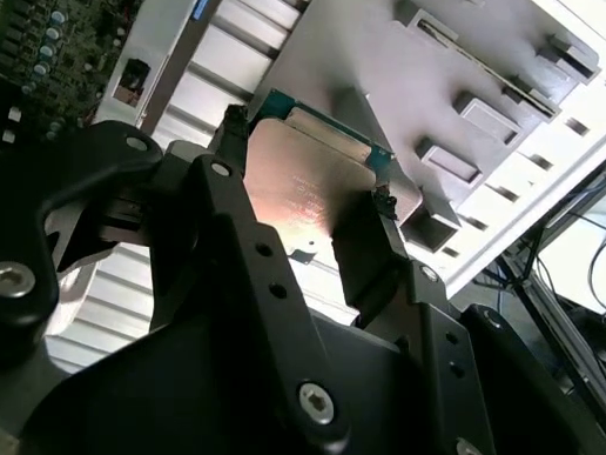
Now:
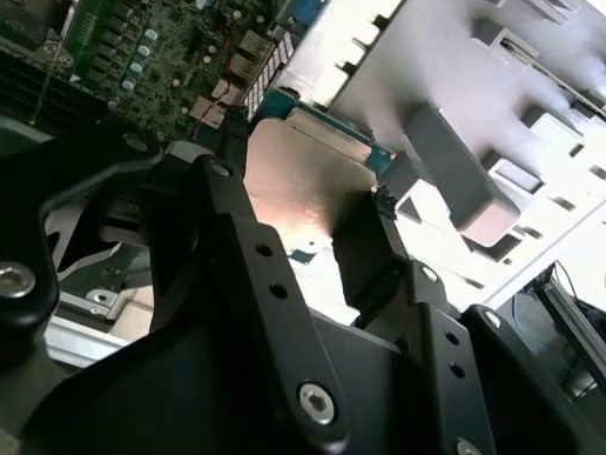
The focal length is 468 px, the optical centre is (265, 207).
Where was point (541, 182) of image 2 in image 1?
[478, 171]
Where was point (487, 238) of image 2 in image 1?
hidden
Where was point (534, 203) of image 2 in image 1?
[476, 193]
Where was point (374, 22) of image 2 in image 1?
[294, 6]
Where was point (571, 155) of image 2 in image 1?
[505, 143]
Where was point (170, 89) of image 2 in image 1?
[86, 74]
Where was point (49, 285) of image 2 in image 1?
on the gripper
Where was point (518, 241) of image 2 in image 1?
[454, 231]
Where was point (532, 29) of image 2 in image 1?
[455, 12]
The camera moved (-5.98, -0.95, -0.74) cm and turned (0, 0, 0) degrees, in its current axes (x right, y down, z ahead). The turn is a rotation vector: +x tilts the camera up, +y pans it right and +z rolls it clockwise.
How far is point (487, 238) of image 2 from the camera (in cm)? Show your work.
Same point in image 1: hidden, so can't triangulate
Depth by eye ≈ 27.0 cm
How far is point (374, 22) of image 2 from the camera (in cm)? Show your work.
Same point in image 1: (294, 6)
Lens distortion: small
Without the rotation = (294, 6) rotated by (0, 0, 0) degrees = (294, 6)
Disparity in x = 294 − 374 = -80 px
Pixels from centre = 294 − 265 = 29 px
Depth = (focal length × move right − pixels from centre × move ahead) ÷ disparity = (468 × (-5.98) − 29 × (-0.74)) ÷ (-80) = (-2798.64 − (-21.46)) ÷ (-80) = -2777.18 ÷ (-80) = 34.7 cm
